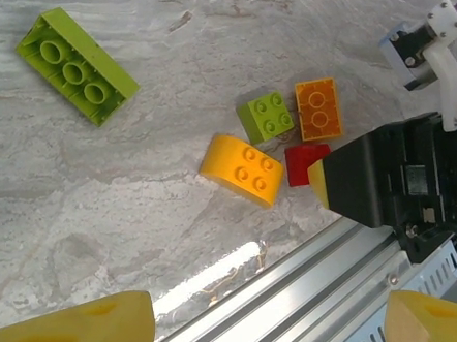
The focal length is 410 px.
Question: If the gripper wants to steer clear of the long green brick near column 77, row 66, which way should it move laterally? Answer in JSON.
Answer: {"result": "right"}

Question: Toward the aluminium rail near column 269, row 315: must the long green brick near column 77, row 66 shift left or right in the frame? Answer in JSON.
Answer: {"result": "right"}

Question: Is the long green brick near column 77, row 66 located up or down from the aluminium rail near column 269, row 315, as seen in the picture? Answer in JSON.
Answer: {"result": "up"}

